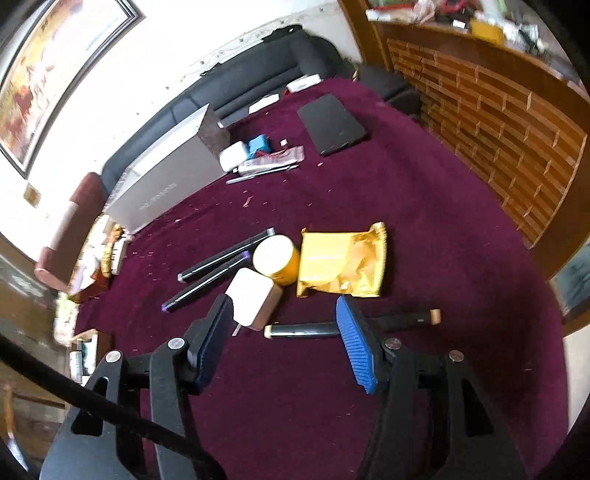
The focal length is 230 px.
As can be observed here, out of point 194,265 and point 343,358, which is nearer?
point 343,358

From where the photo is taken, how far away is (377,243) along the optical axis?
0.598 ft

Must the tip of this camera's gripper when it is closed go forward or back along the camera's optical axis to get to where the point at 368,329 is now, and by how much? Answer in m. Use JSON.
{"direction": "back", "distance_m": 0.045}

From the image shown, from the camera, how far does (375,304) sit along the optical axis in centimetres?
17.3

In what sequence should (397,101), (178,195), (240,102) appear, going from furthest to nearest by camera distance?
(240,102), (397,101), (178,195)

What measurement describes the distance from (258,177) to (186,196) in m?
0.159

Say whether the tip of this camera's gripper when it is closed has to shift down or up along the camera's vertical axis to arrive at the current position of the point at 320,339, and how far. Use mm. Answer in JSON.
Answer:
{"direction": "down", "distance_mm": 45}

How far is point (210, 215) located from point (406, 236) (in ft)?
0.911

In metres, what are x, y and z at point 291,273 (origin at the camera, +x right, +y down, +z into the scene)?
(0.007, 0.027, 0.206)

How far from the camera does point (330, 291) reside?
0.185 metres

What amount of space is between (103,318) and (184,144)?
15.30 inches

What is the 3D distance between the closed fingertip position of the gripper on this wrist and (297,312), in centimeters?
7.7

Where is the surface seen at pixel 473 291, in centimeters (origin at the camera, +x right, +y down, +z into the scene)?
(15.5, 4.0, 13.5)

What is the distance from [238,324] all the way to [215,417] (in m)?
0.106

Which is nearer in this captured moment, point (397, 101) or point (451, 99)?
point (451, 99)

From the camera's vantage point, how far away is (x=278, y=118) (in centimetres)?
41.8

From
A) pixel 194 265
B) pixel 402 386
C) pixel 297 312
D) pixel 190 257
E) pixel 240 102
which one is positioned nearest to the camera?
pixel 402 386

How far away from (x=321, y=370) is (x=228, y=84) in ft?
4.547

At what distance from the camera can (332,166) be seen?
27.9 centimetres

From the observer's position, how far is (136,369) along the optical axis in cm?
6.1

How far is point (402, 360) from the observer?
0.063 meters

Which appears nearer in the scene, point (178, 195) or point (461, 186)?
point (461, 186)

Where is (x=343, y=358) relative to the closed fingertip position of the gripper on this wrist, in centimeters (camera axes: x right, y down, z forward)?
(4.7, 5.6, 3.2)

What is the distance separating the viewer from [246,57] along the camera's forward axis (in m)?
0.986

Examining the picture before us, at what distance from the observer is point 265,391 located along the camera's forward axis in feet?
0.562

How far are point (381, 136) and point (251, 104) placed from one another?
1103 millimetres

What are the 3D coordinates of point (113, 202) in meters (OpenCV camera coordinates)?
(-0.346, -0.083, 0.363)
